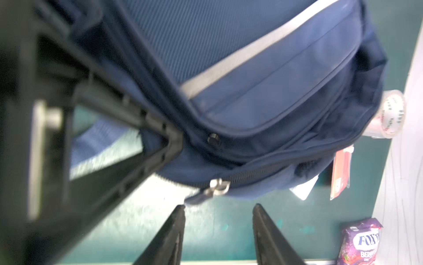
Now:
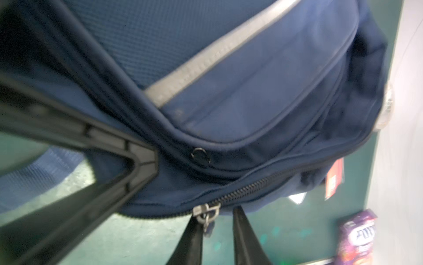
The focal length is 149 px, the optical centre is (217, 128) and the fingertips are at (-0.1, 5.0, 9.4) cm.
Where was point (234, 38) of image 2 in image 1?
[249, 50]
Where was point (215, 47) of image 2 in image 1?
[234, 57]
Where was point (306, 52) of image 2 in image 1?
[308, 65]
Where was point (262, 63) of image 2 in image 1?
[270, 72]
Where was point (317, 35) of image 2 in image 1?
[320, 51]
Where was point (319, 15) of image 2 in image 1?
[324, 35]
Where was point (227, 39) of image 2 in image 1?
[243, 51]
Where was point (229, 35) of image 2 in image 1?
[245, 48]
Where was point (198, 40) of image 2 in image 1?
[221, 51]
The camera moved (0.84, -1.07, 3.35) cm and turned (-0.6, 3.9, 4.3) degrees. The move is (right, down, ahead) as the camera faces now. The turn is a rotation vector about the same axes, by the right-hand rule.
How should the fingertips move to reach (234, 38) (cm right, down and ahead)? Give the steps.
In image 1: (249, 50)
Lens distortion: small, but non-square pixels can throw off triangulation
Estimated depth ~ 9.4 cm
Right of the camera ~ 1.1 cm
Down from the camera ~ -5.3 cm
From the fingertips = (right, down, depth) - fingertips = (1.1, -5.3, 9.4) - (-0.1, 5.0, 9.4) = (1.2, -10.3, 0.0) cm
Would closing now pinch that exact spot? no
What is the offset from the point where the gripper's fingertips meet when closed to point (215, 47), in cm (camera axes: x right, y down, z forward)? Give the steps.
In image 1: (234, 57)
Lens distortion: small, but non-square pixels can throw off triangulation
Estimated depth ~ 8.7 cm
Right of the camera ~ -0.1 cm
Down from the camera ~ -4.4 cm
From the fingertips = (right, down, depth) - fingertips = (-0.1, -4.4, 8.7) - (-0.1, 5.0, 9.4) = (0.0, -9.4, -0.7) cm
Would closing now pinch that exact spot? no
